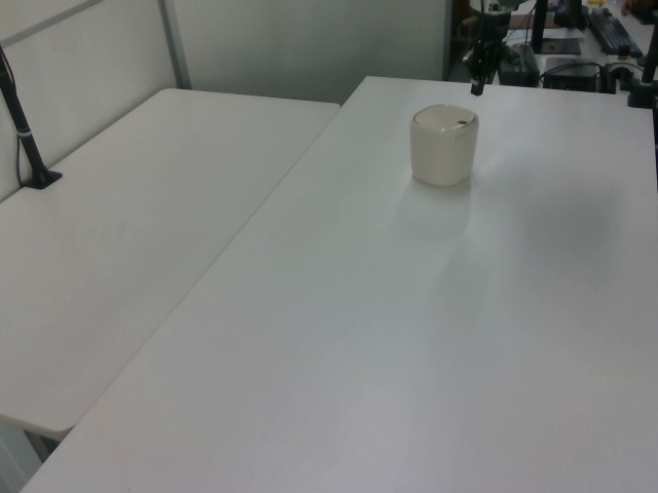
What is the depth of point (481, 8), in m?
1.17
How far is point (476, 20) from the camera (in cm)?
119.8
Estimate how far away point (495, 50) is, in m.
1.25
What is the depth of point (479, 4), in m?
1.17
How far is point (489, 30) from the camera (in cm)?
119.3
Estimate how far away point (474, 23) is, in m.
1.21
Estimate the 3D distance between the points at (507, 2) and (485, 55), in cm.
19.0
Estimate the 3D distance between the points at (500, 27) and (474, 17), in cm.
5.2
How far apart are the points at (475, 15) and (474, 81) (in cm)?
14.2
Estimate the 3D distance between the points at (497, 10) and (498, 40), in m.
0.06
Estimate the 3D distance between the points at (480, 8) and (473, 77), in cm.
13.8
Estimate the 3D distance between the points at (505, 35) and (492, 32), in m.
0.03
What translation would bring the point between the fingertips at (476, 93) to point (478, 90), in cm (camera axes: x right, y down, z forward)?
0.1, -0.3, -1.6
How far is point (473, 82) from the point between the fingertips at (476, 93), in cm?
3.1
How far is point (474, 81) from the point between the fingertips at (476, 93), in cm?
3.3
